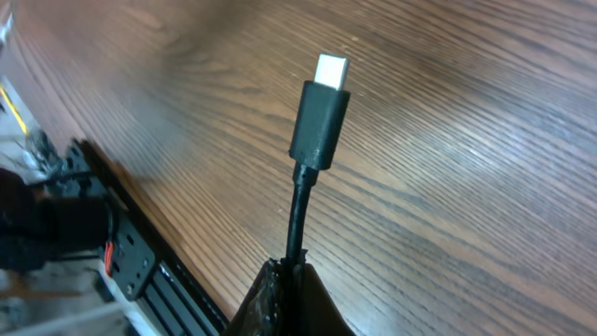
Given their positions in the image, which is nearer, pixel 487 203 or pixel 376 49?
pixel 487 203

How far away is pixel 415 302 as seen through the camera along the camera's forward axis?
0.722ft

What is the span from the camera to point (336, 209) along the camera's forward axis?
253 mm

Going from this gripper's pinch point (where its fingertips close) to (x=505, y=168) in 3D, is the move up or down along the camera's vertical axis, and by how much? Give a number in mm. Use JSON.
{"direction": "up", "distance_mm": 34}

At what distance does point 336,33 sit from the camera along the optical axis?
0.26 m

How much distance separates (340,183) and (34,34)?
2.189 ft

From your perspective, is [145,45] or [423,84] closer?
[423,84]

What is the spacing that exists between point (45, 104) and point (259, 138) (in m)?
0.47

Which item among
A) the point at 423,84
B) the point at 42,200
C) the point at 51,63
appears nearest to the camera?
the point at 423,84

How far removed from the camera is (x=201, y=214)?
32.7cm

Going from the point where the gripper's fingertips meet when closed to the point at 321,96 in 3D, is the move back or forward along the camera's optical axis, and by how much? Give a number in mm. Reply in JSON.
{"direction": "back", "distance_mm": 21}

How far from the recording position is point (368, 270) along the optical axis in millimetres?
237

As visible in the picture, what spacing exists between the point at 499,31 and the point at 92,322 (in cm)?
234.3

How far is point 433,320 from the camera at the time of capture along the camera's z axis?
0.21 metres

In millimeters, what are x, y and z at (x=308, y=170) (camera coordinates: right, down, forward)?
(3, 1, 80)

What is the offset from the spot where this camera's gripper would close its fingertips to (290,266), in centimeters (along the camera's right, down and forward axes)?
(-0.1, -0.6, -0.8)

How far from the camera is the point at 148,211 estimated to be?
1.215ft

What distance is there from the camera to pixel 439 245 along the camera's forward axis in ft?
0.70

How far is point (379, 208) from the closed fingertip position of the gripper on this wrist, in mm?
156

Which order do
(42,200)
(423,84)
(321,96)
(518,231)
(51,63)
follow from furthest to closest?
(51,63)
(42,200)
(423,84)
(518,231)
(321,96)

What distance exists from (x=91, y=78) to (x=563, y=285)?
58.2 cm

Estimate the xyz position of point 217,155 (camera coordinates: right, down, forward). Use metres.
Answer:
(-0.083, -0.012, 0.320)

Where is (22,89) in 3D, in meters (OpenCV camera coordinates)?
(-0.522, -0.148, 0.572)

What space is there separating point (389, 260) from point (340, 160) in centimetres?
8.8

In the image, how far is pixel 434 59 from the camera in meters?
0.22

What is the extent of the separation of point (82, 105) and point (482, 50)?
52.6cm

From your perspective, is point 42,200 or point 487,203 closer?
point 487,203
